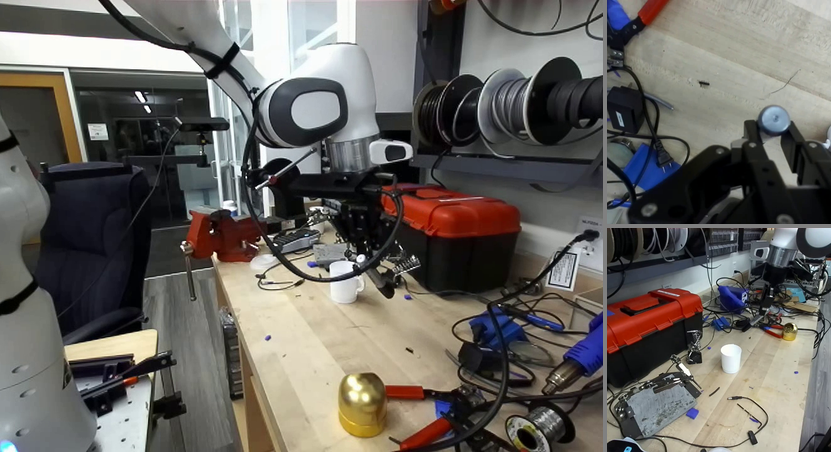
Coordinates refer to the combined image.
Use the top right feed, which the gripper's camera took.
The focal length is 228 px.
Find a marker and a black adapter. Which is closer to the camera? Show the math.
Marker: at (774, 121), depth ≈ 15.5 cm
Black adapter: at (625, 108), depth ≈ 29.7 cm
Depths: 15.5 < 29.7
Answer: marker
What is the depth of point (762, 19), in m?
0.282
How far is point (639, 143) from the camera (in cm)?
38.9
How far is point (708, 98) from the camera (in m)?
0.340
